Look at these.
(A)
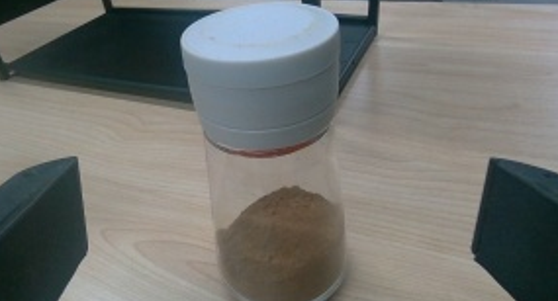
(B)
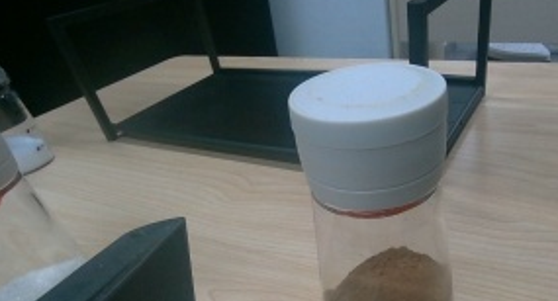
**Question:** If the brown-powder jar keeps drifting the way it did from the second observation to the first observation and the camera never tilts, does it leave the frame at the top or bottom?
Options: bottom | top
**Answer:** top

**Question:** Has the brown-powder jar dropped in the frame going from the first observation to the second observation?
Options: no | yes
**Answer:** yes

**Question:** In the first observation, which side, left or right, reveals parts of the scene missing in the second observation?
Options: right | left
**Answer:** right

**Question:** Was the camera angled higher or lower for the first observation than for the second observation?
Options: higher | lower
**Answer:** lower

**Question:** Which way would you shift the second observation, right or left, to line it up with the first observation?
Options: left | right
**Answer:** left

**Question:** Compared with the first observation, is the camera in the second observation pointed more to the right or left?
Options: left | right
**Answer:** left

